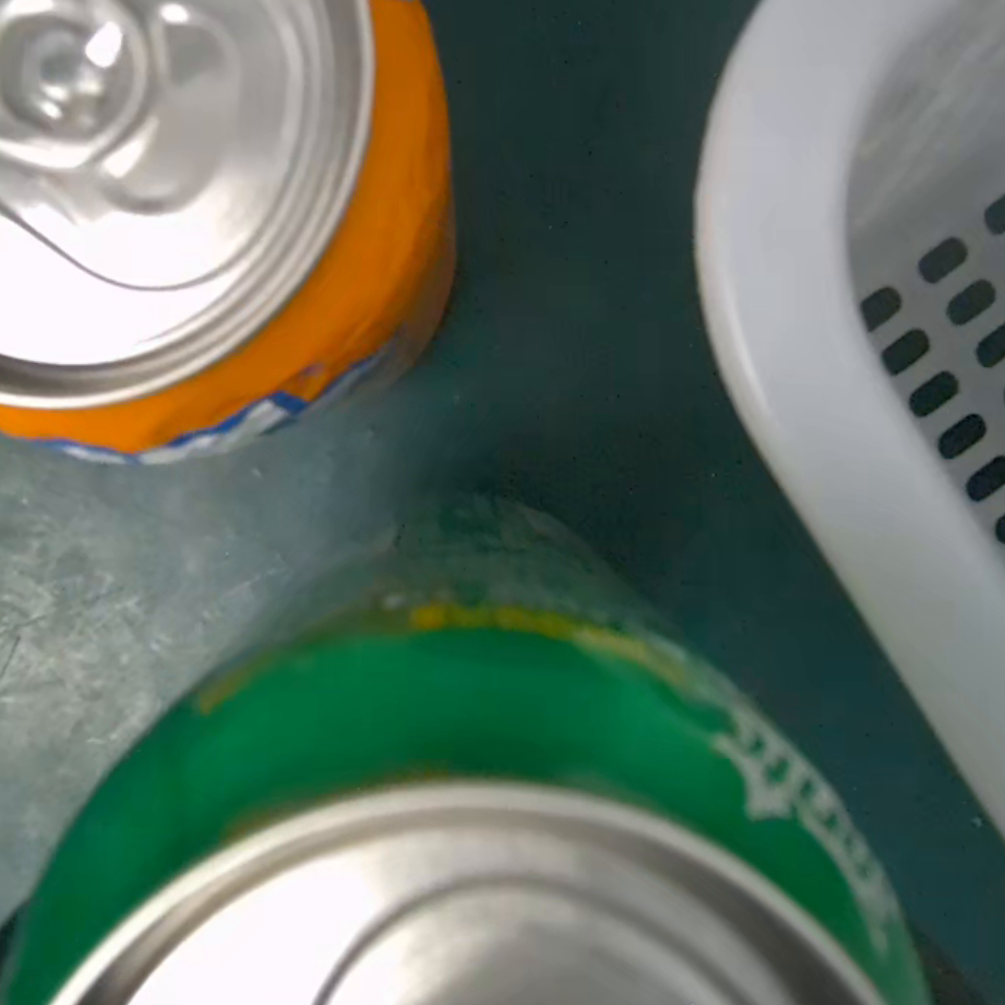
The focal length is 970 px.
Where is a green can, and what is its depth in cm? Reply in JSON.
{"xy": [460, 974], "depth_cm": 5.7}
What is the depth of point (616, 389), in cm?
20.4
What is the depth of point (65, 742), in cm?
20.4
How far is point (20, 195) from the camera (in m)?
0.086
